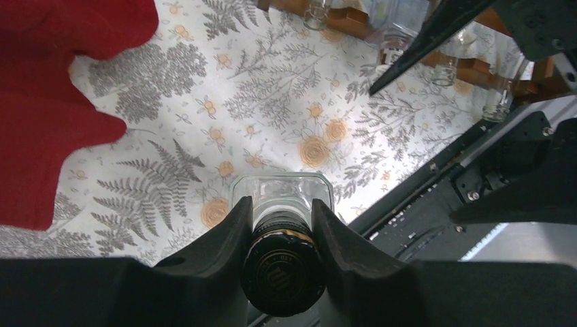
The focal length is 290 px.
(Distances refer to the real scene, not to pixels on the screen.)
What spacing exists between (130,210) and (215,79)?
0.185m

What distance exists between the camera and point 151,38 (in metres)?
0.335

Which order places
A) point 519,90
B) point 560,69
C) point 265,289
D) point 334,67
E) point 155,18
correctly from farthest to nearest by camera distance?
1. point 519,90
2. point 334,67
3. point 155,18
4. point 560,69
5. point 265,289

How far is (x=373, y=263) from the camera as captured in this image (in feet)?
0.232

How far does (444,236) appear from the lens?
1.408 ft

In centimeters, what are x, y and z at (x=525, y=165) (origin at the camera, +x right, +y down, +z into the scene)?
(32.2, -0.1, 39.5)

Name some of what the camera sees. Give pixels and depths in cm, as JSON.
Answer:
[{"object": "black cap", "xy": [282, 271], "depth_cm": 10.0}]

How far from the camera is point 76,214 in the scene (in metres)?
0.327

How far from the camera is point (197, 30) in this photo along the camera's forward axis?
35.5cm

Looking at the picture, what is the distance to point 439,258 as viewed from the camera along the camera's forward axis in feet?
1.402

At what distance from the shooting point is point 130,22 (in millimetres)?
324

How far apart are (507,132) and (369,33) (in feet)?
0.920

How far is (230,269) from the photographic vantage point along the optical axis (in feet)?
0.274

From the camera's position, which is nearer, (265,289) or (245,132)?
(265,289)

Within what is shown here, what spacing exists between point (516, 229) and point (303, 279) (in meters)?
0.508

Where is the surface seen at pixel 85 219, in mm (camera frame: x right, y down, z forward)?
(-233, 59, 329)

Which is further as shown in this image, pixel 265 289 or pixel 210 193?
pixel 210 193

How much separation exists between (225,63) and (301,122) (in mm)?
120
